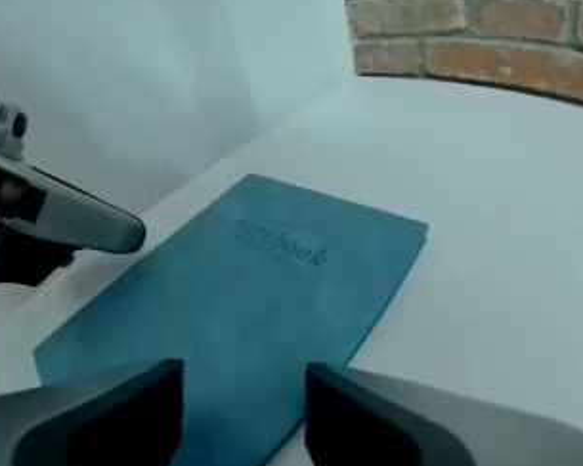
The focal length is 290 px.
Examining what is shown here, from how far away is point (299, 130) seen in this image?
312mm

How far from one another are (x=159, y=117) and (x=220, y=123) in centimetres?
7.6

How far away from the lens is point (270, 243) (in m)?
0.176

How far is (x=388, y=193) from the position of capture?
20.3cm

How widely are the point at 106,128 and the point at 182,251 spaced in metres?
0.176

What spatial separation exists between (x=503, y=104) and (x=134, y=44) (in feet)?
1.297

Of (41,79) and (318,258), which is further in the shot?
(41,79)

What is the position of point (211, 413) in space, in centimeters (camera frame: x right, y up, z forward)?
(-3.2, -7.7, 10.7)

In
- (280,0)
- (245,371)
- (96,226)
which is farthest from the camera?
(280,0)

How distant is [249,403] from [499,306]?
0.125 meters

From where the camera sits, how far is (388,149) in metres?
0.246

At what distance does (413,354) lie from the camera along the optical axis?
121 mm

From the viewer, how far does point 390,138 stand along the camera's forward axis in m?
0.260

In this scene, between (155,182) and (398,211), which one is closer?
(398,211)

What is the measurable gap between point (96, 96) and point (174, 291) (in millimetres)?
220

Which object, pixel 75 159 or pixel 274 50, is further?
pixel 274 50

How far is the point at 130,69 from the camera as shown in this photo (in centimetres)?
23.8

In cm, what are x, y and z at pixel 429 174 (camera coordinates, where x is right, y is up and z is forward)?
(10.4, 4.3, 21.0)

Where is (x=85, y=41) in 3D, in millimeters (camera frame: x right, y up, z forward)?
(-190, 185, 199)

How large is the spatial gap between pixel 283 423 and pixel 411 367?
5.9 centimetres

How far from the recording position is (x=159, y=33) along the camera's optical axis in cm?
24.0

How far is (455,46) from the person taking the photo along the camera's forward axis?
12.20 inches

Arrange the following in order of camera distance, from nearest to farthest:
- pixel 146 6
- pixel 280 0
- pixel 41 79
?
pixel 41 79 → pixel 146 6 → pixel 280 0
